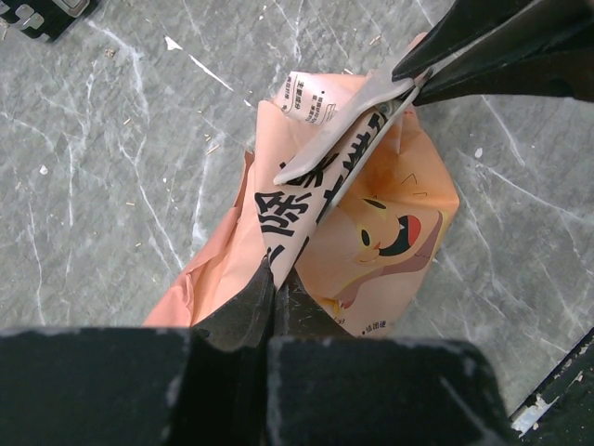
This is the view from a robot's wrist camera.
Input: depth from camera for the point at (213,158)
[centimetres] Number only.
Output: 32.1
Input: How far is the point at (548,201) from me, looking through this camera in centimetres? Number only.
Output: 26.1
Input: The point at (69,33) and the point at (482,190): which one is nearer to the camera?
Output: point at (482,190)
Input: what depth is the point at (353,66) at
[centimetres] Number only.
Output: 30.8
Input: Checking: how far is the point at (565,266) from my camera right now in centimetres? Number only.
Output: 25.3
